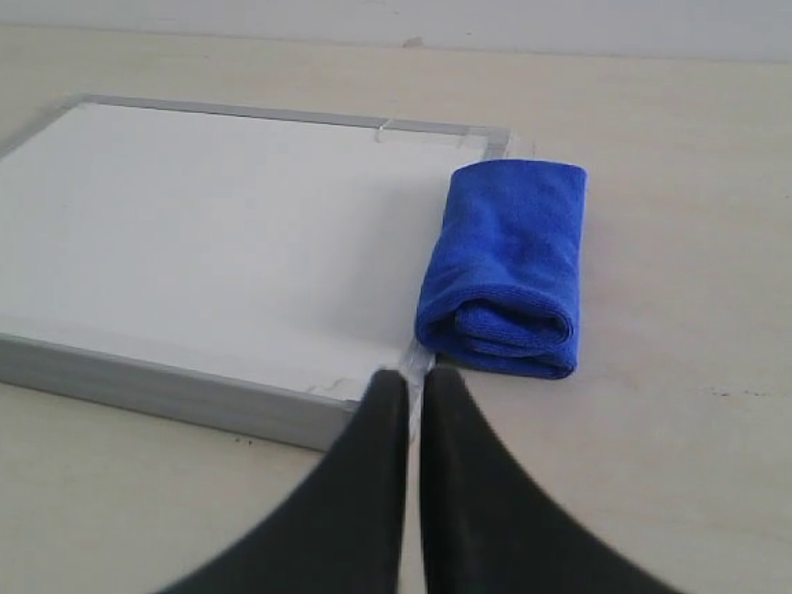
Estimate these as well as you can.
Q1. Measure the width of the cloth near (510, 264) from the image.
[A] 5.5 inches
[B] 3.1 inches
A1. [B] 3.1 inches

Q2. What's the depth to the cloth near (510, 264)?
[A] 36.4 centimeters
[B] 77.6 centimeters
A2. [A] 36.4 centimeters

